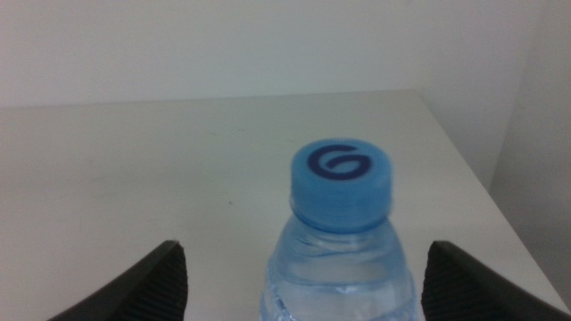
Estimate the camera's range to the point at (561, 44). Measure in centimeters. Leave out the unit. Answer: 48
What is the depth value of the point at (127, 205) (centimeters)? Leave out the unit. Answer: 36
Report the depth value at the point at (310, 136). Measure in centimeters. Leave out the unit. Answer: 45
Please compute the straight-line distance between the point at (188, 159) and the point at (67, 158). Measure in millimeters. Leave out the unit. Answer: 128
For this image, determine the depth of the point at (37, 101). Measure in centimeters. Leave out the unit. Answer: 53
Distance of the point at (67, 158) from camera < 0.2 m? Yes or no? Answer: No
